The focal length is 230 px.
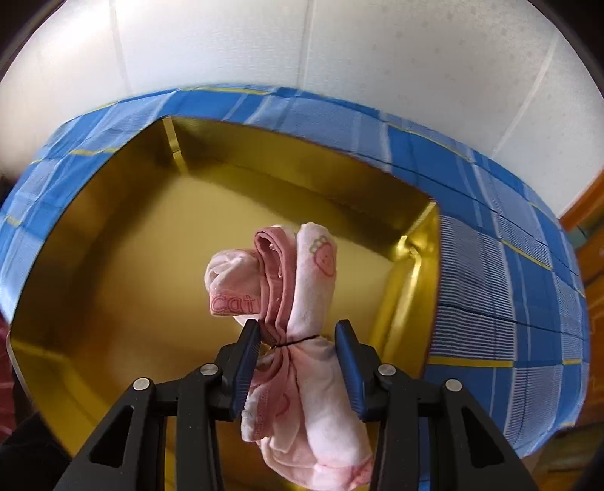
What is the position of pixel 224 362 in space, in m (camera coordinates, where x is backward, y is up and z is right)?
(-0.081, -0.038, -0.028)

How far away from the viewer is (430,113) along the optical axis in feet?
0.989

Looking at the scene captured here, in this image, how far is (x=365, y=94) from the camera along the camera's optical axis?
0.309m

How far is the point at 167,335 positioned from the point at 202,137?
190 mm

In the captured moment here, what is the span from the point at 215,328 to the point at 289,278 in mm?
74

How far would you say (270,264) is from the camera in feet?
0.369

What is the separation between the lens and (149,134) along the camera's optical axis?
0.180 m

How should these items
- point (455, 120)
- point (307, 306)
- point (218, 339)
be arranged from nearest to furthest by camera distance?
point (307, 306), point (218, 339), point (455, 120)

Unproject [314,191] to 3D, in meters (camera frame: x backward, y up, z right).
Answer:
(-0.201, 0.064, 0.016)

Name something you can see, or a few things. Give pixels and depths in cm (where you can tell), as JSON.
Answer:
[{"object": "blue checked cloth", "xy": [502, 314]}, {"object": "gold box", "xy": [114, 287], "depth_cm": 15.0}, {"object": "white wall", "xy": [340, 49]}]

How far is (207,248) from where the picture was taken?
0.172 m

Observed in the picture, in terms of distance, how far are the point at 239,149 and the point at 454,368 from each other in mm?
275

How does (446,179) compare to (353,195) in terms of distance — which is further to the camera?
(446,179)

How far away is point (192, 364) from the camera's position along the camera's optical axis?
0.438ft

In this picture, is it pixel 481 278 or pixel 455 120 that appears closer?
pixel 481 278

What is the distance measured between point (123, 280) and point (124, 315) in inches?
1.20

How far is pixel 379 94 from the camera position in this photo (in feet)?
0.994

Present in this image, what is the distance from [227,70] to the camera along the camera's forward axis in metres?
0.305
